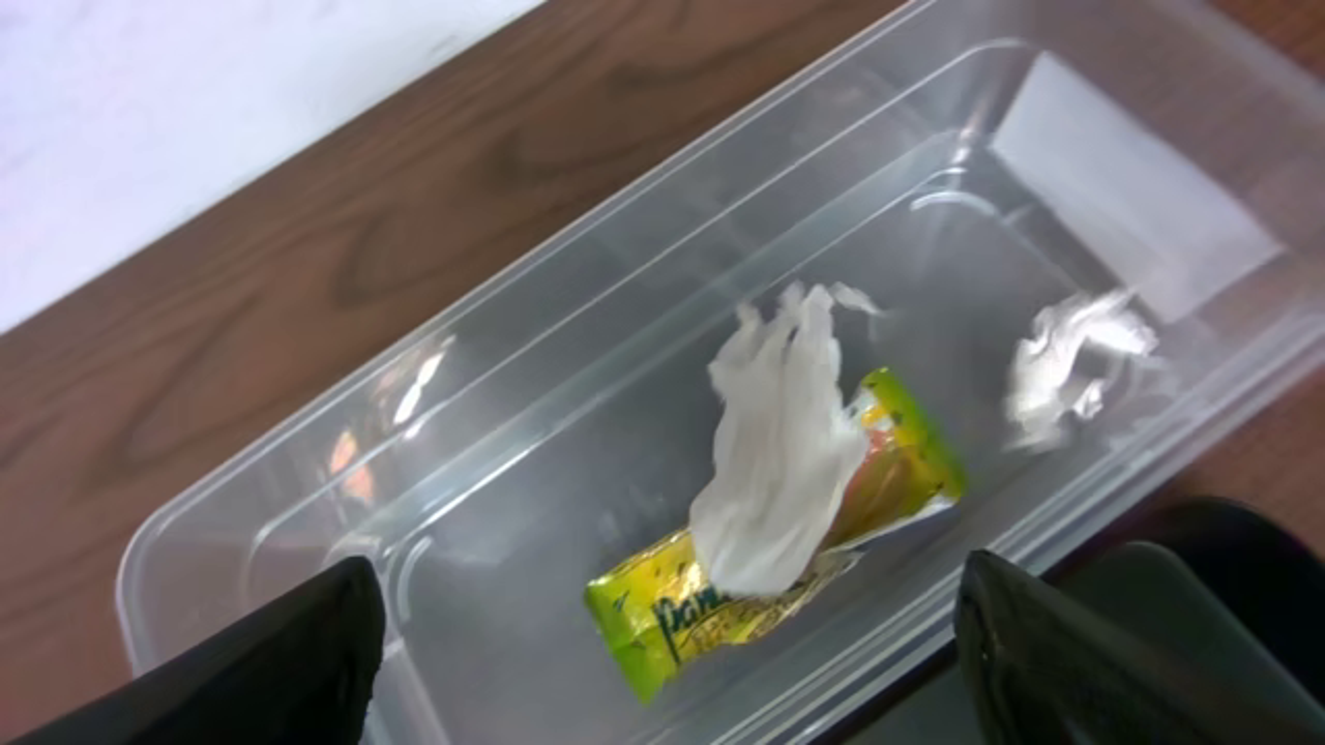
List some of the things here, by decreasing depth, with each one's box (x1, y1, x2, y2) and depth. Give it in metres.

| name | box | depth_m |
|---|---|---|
| white paper piece | [0, 0, 540, 333] | 0.299 |
| clear plastic container | [118, 0, 1325, 745] | 0.260 |
| white paper piece | [1004, 292, 1157, 451] | 0.235 |
| yellow green candy wrapper | [586, 370, 965, 702] | 0.221 |
| crumpled white tissue | [689, 284, 867, 596] | 0.201 |
| white paper piece | [992, 54, 1284, 323] | 0.200 |

